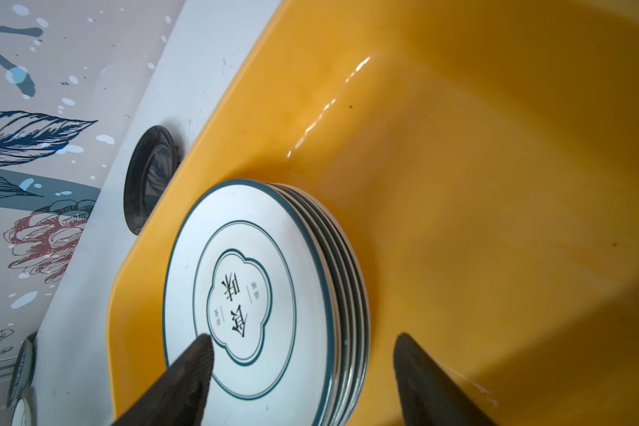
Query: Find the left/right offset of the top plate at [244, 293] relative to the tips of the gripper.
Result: 42 millimeters to the left.
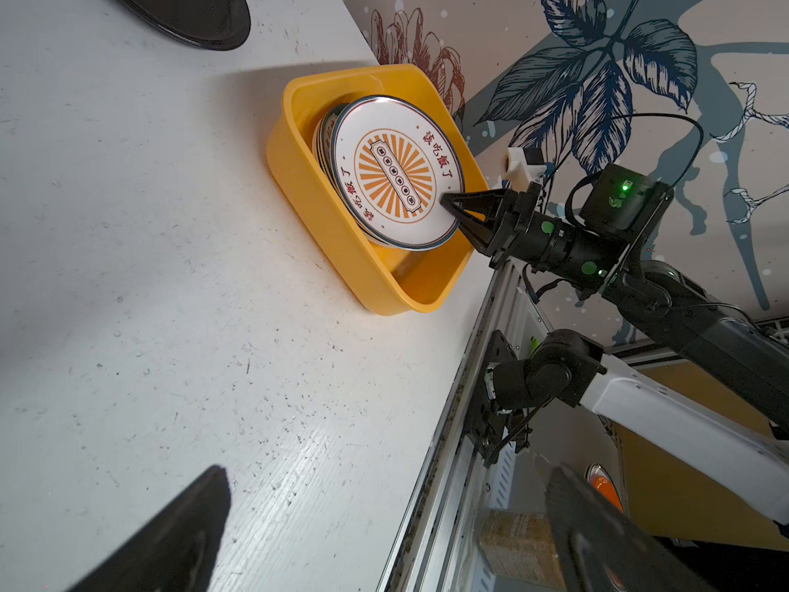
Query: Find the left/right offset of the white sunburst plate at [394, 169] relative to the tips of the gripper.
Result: 15 millimeters to the right.
